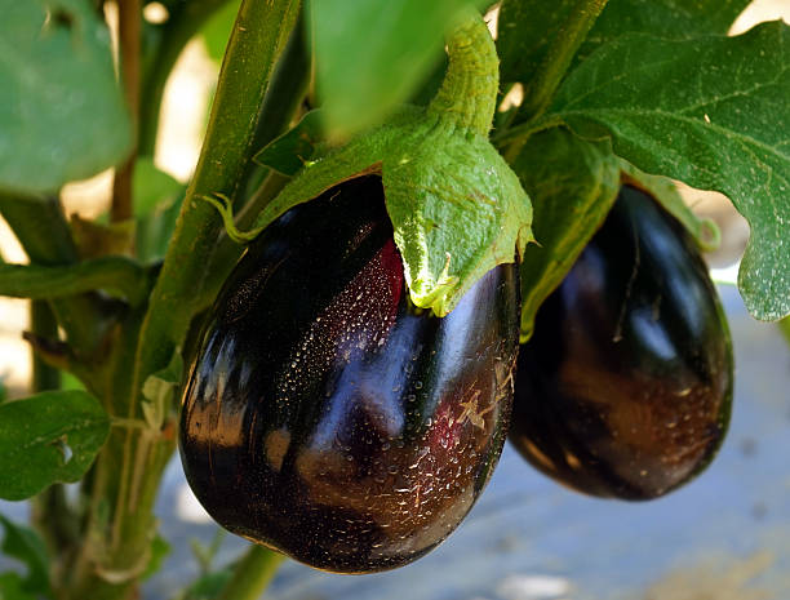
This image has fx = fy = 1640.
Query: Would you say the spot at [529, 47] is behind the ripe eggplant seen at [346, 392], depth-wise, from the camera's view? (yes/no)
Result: yes
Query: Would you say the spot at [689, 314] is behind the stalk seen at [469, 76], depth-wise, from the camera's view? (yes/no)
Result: yes
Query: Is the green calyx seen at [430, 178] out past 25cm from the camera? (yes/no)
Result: yes
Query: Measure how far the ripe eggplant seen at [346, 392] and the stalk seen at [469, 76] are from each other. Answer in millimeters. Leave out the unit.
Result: 115
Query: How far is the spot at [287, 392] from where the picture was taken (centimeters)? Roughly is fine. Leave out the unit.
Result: 53
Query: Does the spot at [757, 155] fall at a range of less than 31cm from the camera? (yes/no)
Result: no
